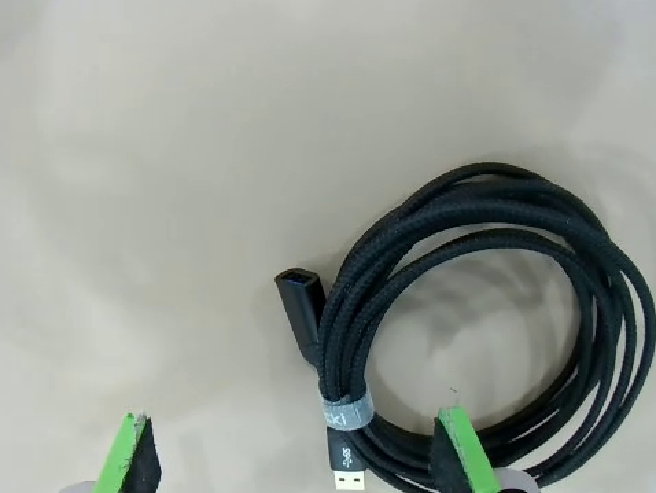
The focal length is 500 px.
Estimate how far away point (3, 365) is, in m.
0.181
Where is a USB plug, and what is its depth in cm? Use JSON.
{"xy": [347, 474], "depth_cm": 18.8}
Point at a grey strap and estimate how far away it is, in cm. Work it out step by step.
Location: (342, 414)
Endpoints: (326, 418), (373, 407)
Apparent size = sqrt((373 - 326)^2 + (418 - 407)^2) = 48 px
Physical size: about 1.6 cm
Distance from the camera = focal length * physical size / apparent size = 500 * 1.6 / 48 = 16.7 cm
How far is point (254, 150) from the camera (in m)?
0.159
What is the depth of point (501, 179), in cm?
15.7
